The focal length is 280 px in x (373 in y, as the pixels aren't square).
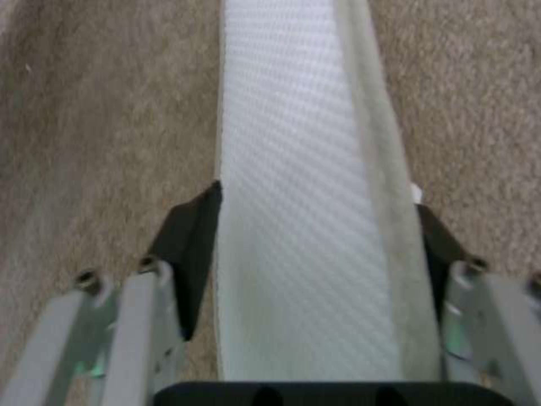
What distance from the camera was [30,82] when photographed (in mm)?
248

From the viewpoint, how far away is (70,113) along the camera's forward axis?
0.741ft

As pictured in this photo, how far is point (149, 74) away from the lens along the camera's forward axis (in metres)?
0.199

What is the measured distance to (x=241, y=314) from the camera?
0.482ft

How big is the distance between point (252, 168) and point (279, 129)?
0.023 meters

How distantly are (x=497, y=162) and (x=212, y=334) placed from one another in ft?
0.516

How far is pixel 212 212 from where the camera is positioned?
114 millimetres

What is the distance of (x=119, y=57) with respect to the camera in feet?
0.697

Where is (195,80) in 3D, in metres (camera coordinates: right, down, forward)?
(-0.051, -0.060, 0.183)

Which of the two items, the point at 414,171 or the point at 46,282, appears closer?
the point at 414,171

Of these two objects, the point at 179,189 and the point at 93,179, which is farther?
the point at 93,179

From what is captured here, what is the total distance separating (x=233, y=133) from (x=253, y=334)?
0.085m

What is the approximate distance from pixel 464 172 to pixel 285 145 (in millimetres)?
85

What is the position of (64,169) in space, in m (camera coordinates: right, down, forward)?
(-0.168, -0.020, 0.221)

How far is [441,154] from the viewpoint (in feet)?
0.434

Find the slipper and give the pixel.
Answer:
(293, 197)

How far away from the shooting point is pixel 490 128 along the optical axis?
0.127 meters

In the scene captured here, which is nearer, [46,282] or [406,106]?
[406,106]
